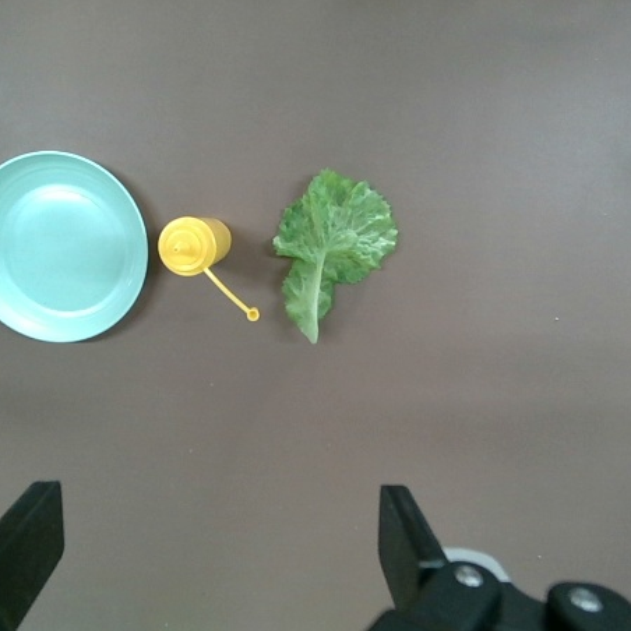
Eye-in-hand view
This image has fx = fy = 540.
Prompt: If a vertical line through the gripper splits the frame and I delete the piece lacking the green lettuce leaf, is it the left or right piece that gets deleted?
[A] left [B] right
Response: A

Prompt: If a detector's box slid from the yellow squeeze bottle seen at column 194, row 243 onto the green lettuce leaf by mistake, did it slide right or left?
[A] right [B] left
Response: A

